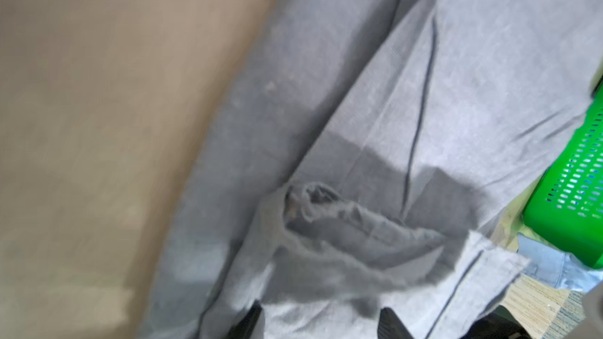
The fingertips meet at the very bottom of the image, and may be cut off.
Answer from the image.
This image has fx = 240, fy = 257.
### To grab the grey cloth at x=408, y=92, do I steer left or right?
Right

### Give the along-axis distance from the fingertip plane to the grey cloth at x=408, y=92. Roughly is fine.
2 cm

